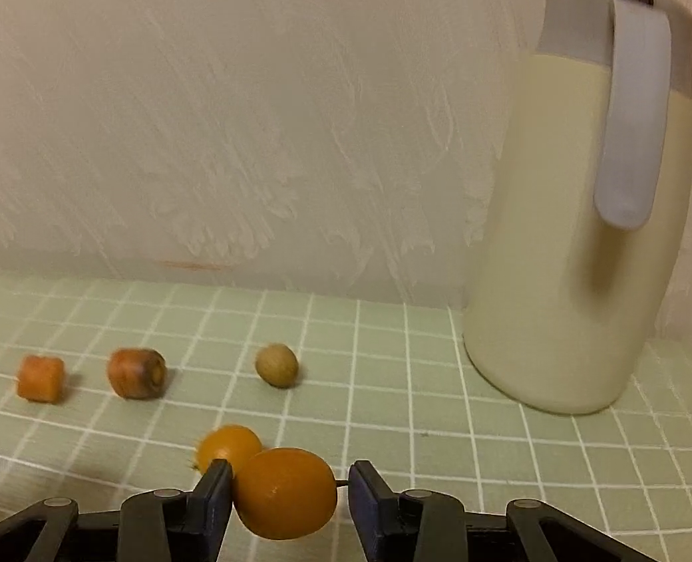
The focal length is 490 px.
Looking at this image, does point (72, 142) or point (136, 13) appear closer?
point (136, 13)

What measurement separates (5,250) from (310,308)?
33.3 centimetres

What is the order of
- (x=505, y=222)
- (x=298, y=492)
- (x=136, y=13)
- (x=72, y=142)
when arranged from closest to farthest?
(x=298, y=492), (x=505, y=222), (x=136, y=13), (x=72, y=142)

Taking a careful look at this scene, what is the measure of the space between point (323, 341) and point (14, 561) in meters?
0.299

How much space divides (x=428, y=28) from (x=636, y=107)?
7.79 inches

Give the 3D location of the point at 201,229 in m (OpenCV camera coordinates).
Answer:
(-0.124, -0.047, 0.420)

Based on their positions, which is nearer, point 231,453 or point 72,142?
point 231,453

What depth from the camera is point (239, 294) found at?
403mm

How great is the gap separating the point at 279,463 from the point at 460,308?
0.311m

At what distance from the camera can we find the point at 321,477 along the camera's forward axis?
13.0cm

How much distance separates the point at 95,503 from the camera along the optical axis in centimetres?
21.3

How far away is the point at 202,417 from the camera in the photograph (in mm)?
279

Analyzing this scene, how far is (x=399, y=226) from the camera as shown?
41.0cm

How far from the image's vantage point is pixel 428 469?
10.23 inches

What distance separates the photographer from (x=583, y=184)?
0.792 feet

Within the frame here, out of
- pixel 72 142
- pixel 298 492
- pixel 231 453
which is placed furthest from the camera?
pixel 72 142

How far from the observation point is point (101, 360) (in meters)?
0.317

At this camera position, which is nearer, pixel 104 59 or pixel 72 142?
pixel 104 59

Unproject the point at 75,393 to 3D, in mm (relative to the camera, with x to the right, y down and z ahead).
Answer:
(-176, 70, 285)

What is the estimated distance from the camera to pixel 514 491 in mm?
248

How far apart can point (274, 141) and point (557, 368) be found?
26.5 centimetres

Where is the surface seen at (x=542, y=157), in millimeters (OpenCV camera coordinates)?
(111, -72, 260)

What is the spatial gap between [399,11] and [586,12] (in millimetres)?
151
